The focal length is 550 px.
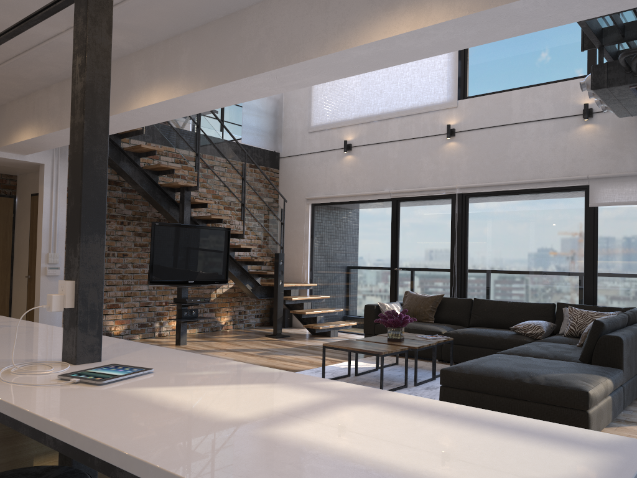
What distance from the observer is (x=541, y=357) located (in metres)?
4.53

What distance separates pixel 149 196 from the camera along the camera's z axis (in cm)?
692

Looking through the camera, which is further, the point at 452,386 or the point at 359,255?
the point at 359,255

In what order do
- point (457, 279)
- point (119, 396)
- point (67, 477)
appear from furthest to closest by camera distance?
point (457, 279)
point (67, 477)
point (119, 396)

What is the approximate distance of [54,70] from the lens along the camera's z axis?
468 centimetres

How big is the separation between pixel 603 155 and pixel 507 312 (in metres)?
2.08

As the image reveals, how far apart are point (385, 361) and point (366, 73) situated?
453 cm

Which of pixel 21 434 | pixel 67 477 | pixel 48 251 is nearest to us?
pixel 67 477

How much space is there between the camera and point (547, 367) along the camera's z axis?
12.8 feet

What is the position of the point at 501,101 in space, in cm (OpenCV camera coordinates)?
(233, -187, 704)

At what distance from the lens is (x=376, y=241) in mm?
8243

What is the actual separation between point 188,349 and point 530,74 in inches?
213

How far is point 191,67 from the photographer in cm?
378

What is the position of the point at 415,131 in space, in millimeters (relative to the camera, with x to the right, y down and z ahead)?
(1379, -1640, 7813)

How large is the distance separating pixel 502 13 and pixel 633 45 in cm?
261

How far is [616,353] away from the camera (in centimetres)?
414

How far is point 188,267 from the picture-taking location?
685cm

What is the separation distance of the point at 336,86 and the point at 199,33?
17.2 feet

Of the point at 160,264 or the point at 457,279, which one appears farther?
the point at 457,279

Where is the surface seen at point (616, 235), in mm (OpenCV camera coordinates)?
(3364, -134, 6221)

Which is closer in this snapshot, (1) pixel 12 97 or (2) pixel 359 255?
(1) pixel 12 97

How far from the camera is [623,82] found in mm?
4148

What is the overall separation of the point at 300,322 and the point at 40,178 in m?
4.43
